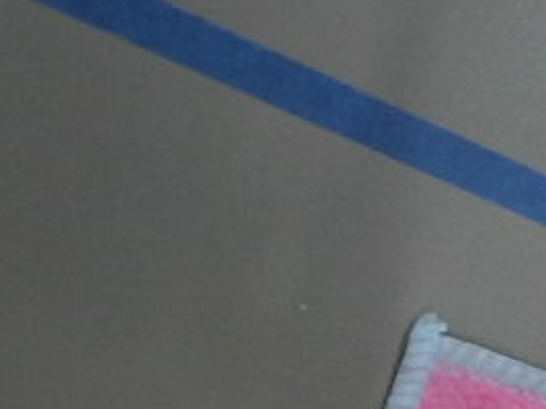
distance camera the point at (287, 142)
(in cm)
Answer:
20
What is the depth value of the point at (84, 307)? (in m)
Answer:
0.19
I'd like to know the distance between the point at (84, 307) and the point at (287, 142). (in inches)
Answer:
2
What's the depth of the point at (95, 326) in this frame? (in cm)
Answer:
19
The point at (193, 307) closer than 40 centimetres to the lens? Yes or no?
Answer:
Yes.
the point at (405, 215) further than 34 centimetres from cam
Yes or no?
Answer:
No.
